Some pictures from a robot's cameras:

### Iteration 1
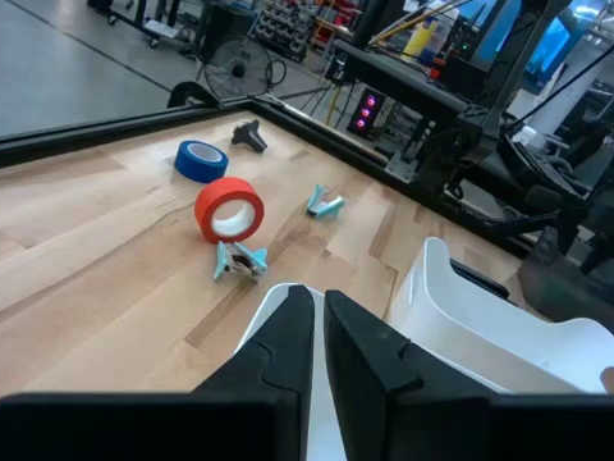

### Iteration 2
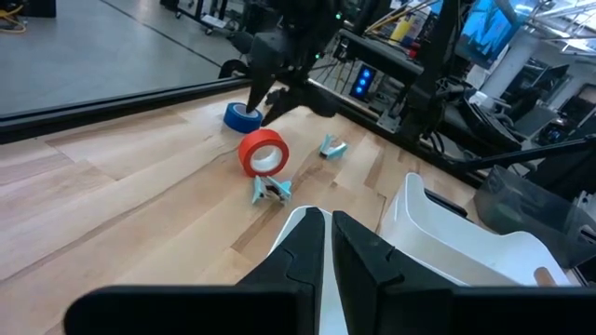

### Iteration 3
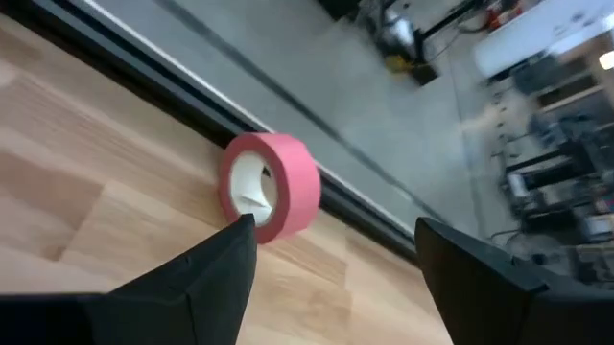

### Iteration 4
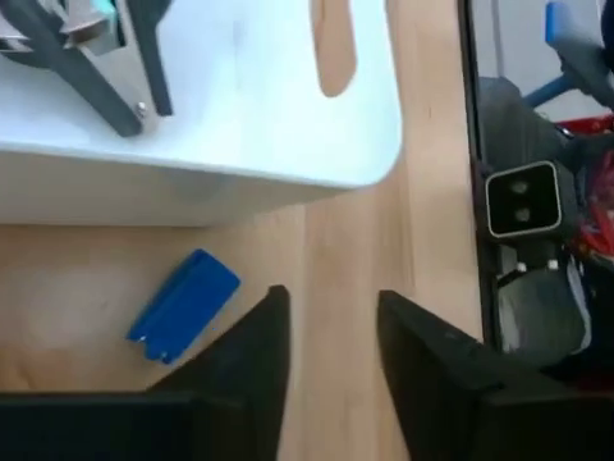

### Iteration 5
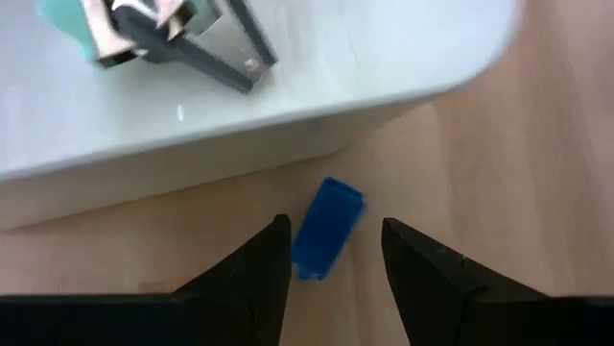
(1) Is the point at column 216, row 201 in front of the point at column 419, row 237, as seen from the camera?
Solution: No
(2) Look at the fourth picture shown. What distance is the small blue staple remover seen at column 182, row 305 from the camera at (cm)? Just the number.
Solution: 15.8
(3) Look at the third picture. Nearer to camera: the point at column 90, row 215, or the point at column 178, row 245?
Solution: point at column 90, row 215
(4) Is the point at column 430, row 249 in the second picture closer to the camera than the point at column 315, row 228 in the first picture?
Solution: Yes
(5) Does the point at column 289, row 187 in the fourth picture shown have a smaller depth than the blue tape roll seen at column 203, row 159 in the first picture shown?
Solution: Yes
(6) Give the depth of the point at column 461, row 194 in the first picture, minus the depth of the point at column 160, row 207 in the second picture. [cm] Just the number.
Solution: 49.9
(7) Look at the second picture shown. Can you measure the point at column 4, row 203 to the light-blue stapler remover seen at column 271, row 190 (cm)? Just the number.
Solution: 24.0
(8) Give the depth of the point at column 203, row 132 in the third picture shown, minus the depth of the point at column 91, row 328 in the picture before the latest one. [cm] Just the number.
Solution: 8.6
